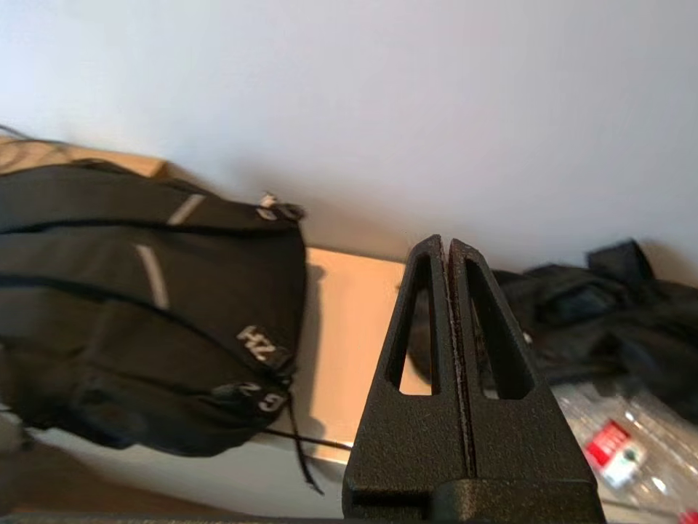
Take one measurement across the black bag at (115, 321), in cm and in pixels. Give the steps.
Real size ≈ 30.7 cm
Edges: (96, 442), (139, 176)
Apparent size = √((139 - 96)² + (442 - 176)²) = 269 px
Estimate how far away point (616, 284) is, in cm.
63.7
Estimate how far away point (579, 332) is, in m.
0.596
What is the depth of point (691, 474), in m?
0.601
